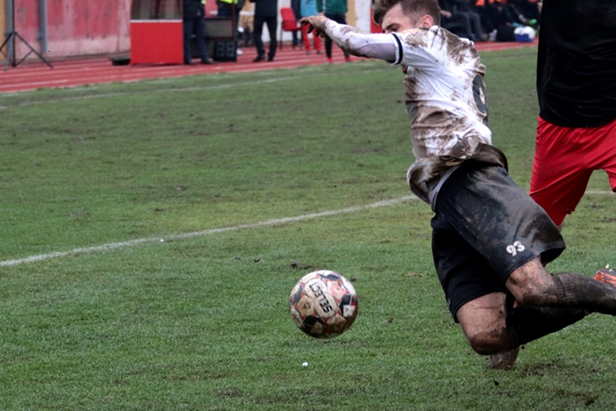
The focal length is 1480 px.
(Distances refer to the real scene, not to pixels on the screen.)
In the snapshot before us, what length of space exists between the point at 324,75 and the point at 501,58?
513 centimetres

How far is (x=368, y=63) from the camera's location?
30426mm

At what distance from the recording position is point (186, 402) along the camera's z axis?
6.09 m

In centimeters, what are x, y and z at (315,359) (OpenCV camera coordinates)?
(3, 70, 681)

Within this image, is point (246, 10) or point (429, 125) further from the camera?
point (246, 10)

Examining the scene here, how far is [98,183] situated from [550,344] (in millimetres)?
7369

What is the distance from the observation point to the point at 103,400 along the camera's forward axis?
616 cm

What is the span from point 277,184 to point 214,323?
573 cm

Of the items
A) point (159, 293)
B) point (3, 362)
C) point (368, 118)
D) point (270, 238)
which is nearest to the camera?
point (3, 362)

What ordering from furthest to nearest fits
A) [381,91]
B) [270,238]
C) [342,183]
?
[381,91] > [342,183] > [270,238]

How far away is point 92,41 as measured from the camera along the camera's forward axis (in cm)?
3610

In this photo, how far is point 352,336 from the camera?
7.24 meters

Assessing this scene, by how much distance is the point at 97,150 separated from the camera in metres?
16.5

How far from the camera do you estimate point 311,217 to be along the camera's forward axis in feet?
37.2

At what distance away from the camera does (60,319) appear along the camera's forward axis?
7858 mm

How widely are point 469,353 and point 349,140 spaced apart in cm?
1002

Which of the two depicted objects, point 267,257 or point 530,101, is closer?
point 267,257

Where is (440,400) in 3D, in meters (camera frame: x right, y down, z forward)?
(0.54, 0.79, 6.00)

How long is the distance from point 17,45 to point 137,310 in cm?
2701

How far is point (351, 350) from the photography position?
6.96 m

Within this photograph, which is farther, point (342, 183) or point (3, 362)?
point (342, 183)

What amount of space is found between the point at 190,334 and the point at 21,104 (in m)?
16.1

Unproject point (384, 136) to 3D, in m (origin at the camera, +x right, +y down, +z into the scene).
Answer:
(0.87, -0.79, 17.01)
